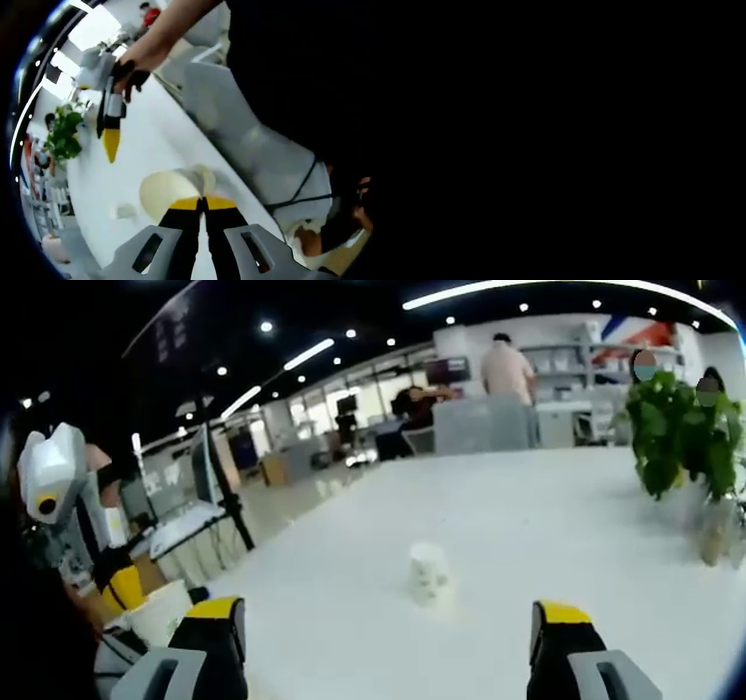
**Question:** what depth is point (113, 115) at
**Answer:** 13.7 centimetres

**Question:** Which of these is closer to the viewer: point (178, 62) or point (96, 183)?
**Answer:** Point (96, 183)

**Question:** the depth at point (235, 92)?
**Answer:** 21.3 centimetres

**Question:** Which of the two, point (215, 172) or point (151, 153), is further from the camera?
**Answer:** Point (151, 153)

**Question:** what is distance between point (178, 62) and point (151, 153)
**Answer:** 103.3 centimetres

